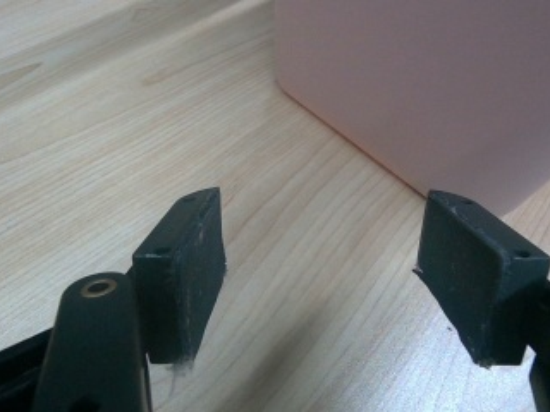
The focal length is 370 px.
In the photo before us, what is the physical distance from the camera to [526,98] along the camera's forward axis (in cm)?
12.1

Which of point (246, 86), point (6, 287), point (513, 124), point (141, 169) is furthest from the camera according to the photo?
point (246, 86)

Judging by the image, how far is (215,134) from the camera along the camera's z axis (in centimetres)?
19.9

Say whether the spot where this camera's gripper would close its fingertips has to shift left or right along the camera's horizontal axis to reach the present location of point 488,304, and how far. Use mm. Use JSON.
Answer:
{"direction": "right", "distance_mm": 30}

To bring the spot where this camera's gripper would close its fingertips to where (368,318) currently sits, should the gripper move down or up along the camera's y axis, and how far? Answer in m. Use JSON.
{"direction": "down", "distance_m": 0.039}

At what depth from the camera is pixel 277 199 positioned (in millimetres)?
180

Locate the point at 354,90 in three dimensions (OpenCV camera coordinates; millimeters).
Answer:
(38, -54, 174)

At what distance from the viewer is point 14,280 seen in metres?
0.153

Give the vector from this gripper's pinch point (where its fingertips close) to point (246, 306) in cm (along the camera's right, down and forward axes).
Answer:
(-2.5, 3.3, 3.9)

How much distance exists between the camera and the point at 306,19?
169 millimetres

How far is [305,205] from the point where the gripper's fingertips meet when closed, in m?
0.066

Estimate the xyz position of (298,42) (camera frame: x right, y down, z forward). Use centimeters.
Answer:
(1.1, -8.0, 18.1)

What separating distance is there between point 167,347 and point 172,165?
0.411ft

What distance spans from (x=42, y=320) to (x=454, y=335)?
0.163 m

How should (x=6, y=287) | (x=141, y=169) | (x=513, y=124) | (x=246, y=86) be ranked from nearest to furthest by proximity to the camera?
(x=513, y=124) < (x=6, y=287) < (x=141, y=169) < (x=246, y=86)

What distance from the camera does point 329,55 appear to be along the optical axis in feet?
0.567

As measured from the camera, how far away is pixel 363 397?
136mm

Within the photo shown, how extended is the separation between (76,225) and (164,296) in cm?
11.6

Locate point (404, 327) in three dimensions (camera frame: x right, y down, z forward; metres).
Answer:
(0.053, 0.050, 0.150)

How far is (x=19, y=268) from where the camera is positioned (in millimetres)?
156

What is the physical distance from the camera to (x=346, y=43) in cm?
16.2

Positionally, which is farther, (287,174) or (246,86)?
(246,86)

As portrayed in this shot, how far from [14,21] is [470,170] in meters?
0.283

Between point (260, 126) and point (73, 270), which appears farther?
point (260, 126)

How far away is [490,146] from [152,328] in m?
0.136

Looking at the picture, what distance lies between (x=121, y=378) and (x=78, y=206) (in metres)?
0.143

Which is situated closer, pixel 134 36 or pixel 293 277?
pixel 293 277
